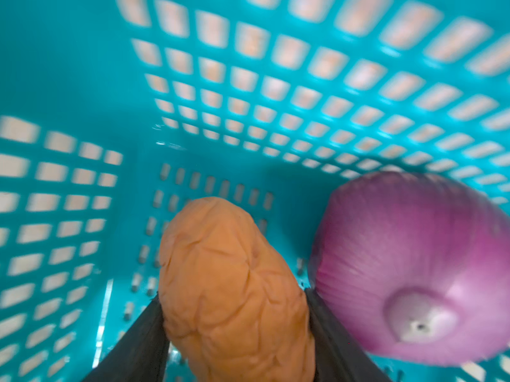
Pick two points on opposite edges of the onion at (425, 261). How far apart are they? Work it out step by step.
Actual size ≈ 6.8 cm
Endpoints: (407, 360), (441, 177)
Apparent size = √((441 − 407)² + (360 − 177)²) = 186 px
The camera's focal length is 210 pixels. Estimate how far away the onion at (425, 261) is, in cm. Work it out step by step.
Depth = focal length × actual size / apparent size = 210 × 6.8 / 186 = 7.7 cm
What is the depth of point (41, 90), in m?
0.068
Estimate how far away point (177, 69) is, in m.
0.072
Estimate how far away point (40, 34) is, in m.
0.059
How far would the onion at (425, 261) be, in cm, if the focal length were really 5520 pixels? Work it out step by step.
Depth = focal length × actual size / apparent size = 5520 × 6.8 / 186 = 201.8 cm
